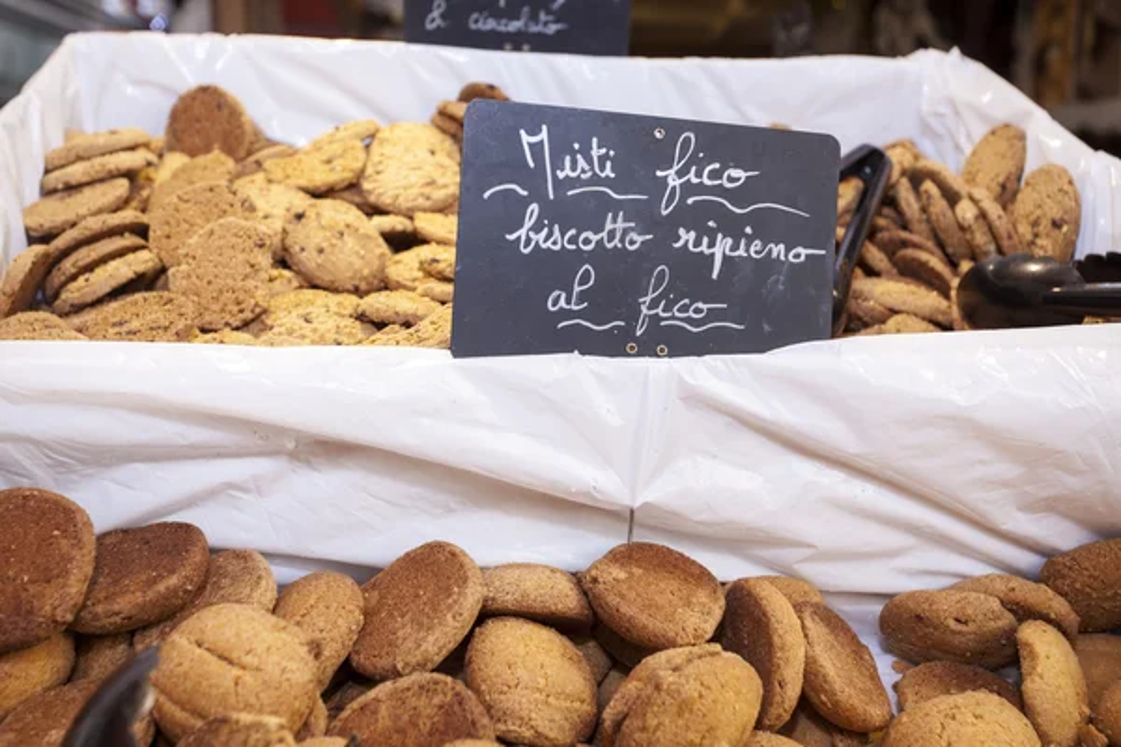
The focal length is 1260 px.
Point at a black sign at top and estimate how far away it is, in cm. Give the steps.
Location: (639, 236)
Opposite edges: (460, 232), (830, 239)
Size in pixels = sqrt((830 - 460)**2 + (239 - 232)**2) = 370 px
True size ~ 15.0 cm
Depth = focal length * true size / size in pixels = 1260 * 15.0 / 370 = 51.1 cm
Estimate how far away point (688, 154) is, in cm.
51.0
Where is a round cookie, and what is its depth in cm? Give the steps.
Location: (766, 645)
Opposite edges: (748, 579), (787, 719)
Size in pixels = sqrt((787 - 748)**2 + (719 - 579)**2) = 145 px
True size ~ 5.4 cm
Depth = focal length * true size / size in pixels = 1260 * 5.4 / 145 = 46.9 cm
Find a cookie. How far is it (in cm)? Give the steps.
Location: (232, 669)
Opposite edges: (152, 680), (314, 660)
Size in pixels = sqrt((314 - 152)**2 + (680 - 660)**2) = 163 px
True size ~ 5.5 cm
Depth = focal length * true size / size in pixels = 1260 * 5.5 / 163 = 42.5 cm
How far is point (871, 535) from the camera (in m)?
0.53
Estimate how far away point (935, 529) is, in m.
0.53
